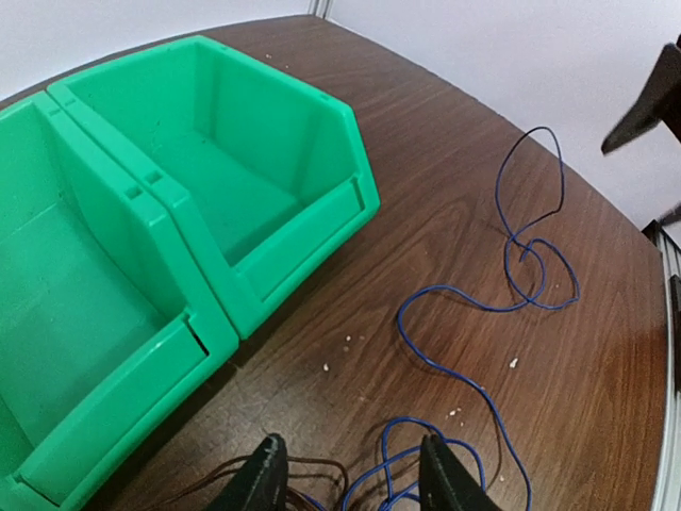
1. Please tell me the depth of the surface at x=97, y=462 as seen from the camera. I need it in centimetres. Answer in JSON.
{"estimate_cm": 9.4}
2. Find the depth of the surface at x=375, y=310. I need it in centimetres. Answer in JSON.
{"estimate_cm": 20.9}
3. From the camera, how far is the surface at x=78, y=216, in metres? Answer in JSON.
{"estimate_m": 0.178}
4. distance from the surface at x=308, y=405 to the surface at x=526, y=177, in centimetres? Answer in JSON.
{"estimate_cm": 34.2}
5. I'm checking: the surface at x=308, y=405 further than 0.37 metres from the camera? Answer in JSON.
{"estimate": false}
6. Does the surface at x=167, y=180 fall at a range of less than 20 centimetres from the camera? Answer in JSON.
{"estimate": true}
